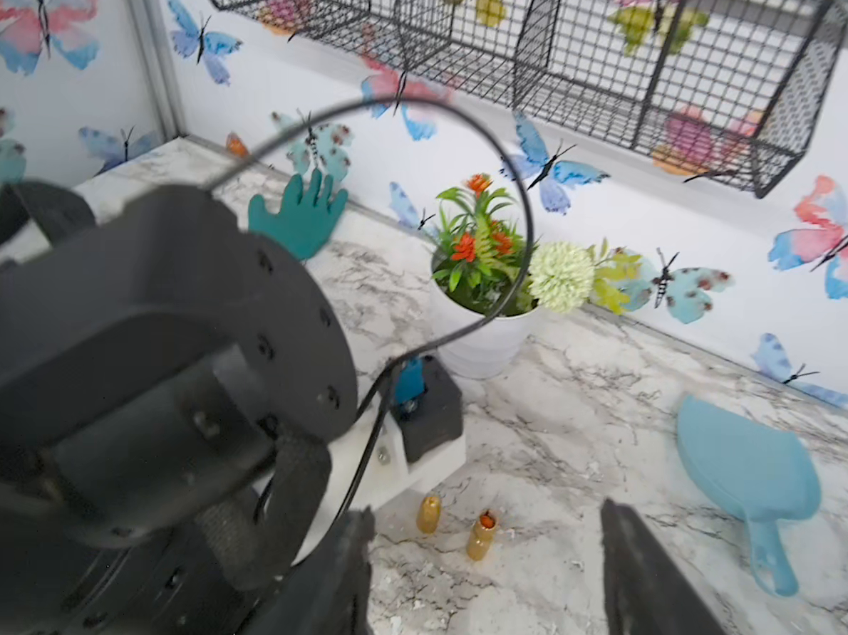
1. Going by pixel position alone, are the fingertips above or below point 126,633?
In the image, the fingertips are above point 126,633.
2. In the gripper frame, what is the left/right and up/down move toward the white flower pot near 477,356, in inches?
In the gripper's frame, pointing the fingers straight at the white flower pot near 477,356 calls for a shift of 0.1 in to the right and 8.4 in down.
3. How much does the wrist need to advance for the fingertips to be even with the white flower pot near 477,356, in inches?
The axial distance from the jaws to the white flower pot near 477,356 is 13.5 in.
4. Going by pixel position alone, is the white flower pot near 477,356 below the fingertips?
No.
